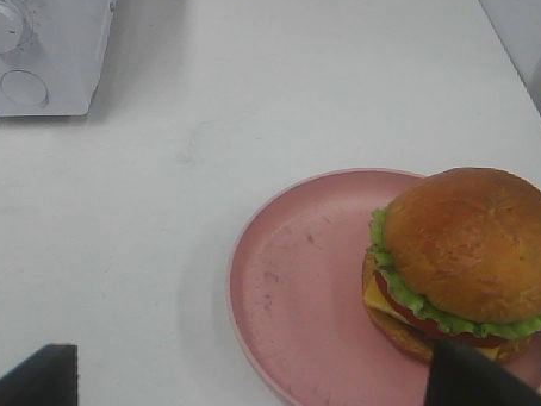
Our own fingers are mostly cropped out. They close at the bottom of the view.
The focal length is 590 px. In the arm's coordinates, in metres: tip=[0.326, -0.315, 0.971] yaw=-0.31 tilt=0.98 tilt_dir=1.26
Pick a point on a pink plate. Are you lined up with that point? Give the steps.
Pink plate: pixel (309, 337)
Spot straight below the gripper: below the picture
Gap right in the picture ≈ 0.042 m
Gap up in the picture ≈ 0.118 m
Picture right, in the arm's axes = (cos(yaw), sin(yaw)) = (cos(-0.31), sin(-0.31)) = (0.952, -0.305)
Picture up, in the arm's axes = (-sin(yaw), cos(yaw)) = (0.305, 0.952)
Move = gap right · picture right + gap up · picture up = 0.042 · (0.952, -0.305) + 0.118 · (0.305, 0.952) = (0.076, 0.100) m
Goal = tip + move = (0.326, -0.315) + (0.076, 0.100) = (0.402, -0.215) m
Length of the move = √(0.076² + 0.100²) = 0.126 m
Lined up (within 0.02 m)? 0.126 ≥ 0.02, so no
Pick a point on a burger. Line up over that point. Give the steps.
Burger: pixel (471, 260)
Spot straight below the gripper: below the picture
Gap right in the picture ≈ 0.117 m
Gap up in the picture ≈ 0.120 m
Picture right, in the arm's axes = (cos(yaw), sin(yaw)) = (cos(-0.31), sin(-0.31)) = (0.952, -0.305)
Picture up, in the arm's axes = (-sin(yaw), cos(yaw)) = (0.305, 0.952)
Move = gap right · picture right + gap up · picture up = 0.117 · (0.952, -0.305) + 0.120 · (0.305, 0.952) = (0.148, 0.079) m
Goal = tip + move = (0.326, -0.315) + (0.148, 0.079) = (0.474, -0.236) m
Length of the move = √(0.148² + 0.079²) = 0.168 m
Already lined up (within 0.02 m)? 0.168 ≥ 0.02, so no
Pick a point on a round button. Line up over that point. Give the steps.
Round button: pixel (23, 87)
Spot straight below the gripper: below the picture
Gap right in the picture ≈ -0.178 m
Gap up in the picture ≈ 0.335 m
Picture right, in the arm's axes = (cos(yaw), sin(yaw)) = (cos(-0.31), sin(-0.31)) = (0.952, -0.305)
Picture up, in the arm's axes = (-sin(yaw), cos(yaw)) = (0.305, 0.952)
Move = gap right · picture right + gap up · picture up = -0.178 · (0.952, -0.305) + 0.335 · (0.305, 0.952) = (-0.067, 0.373) m
Goal = tip + move = (0.326, -0.315) + (-0.067, 0.373) = (0.259, 0.058) m
Length of the move = √((-0.067)² + 0.373²) = 0.379 m
Already lined up (within 0.02 m)? 0.379 ≥ 0.02, so no
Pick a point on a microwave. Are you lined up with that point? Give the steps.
Microwave: pixel (10, 36)
Spot straight below the gripper: below the picture
Gap right in the picture ≈ -0.167 m
Gap up in the picture ≈ 0.322 m
Picture right, in the arm's axes = (cos(yaw), sin(yaw)) = (cos(-0.31), sin(-0.31)) = (0.952, -0.305)
Picture up, in the arm's axes = (-sin(yaw), cos(yaw)) = (0.305, 0.952)
Move = gap right · picture right + gap up · picture up = -0.167 · (0.952, -0.305) + 0.322 · (0.305, 0.952) = (-0.061, 0.357) m
Goal = tip + move = (0.326, -0.315) + (-0.061, 0.357) = (0.265, 0.042) m
Length of the move = √((-0.061)² + 0.357²) = 0.362 m
Lined up (within 0.02 m)? 0.362 ≥ 0.02, so no
